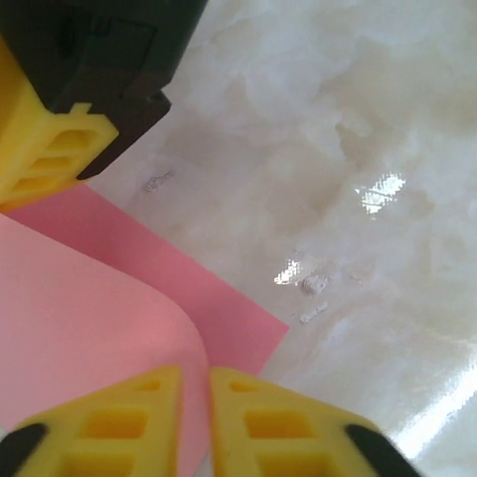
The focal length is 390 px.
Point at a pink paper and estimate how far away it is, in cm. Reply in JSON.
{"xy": [30, 322], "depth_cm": 15.2}
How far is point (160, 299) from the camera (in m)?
0.146
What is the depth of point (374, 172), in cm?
14.1
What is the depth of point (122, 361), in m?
0.143
